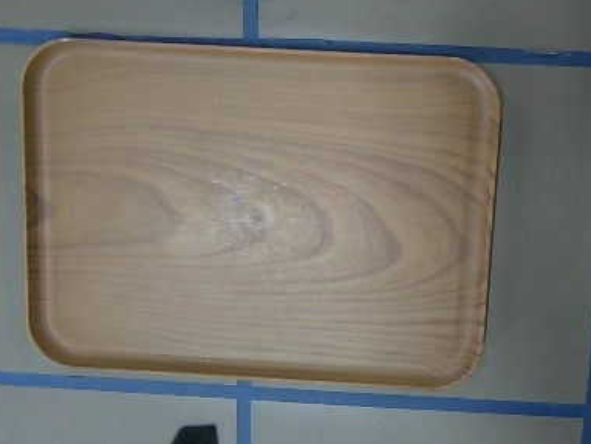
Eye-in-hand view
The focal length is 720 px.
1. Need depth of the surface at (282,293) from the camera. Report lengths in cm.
approx. 50.2 centimeters
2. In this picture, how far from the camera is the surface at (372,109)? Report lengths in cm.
approx. 46.5 centimeters
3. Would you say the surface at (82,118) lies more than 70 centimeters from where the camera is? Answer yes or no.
no
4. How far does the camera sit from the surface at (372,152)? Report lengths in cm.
approx. 47.1 centimeters
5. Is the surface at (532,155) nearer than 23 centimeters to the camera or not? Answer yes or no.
no
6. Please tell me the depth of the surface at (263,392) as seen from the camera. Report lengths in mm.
approx. 521 millimeters
